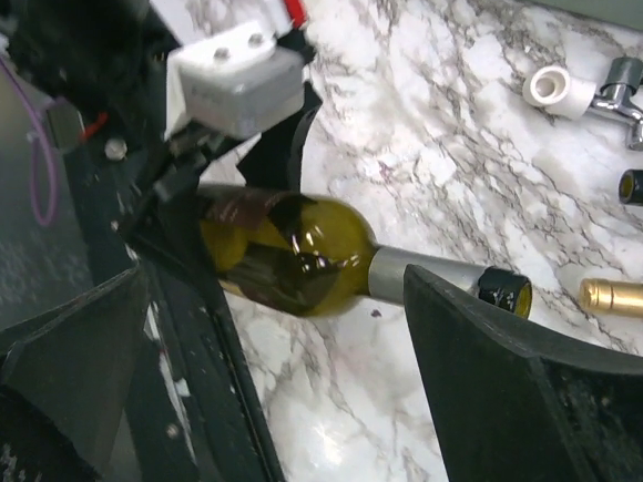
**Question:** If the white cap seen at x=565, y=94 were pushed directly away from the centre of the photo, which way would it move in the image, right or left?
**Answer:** Right.

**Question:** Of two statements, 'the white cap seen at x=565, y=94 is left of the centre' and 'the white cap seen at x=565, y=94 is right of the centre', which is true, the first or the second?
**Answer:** The second.

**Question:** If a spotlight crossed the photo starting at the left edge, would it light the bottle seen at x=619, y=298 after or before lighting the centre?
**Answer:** After.

